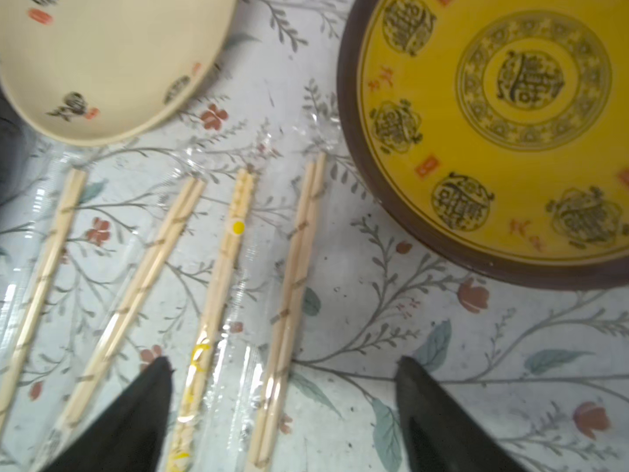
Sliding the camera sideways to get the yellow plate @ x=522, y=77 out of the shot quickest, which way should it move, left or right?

left

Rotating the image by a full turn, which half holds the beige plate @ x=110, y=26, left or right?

left

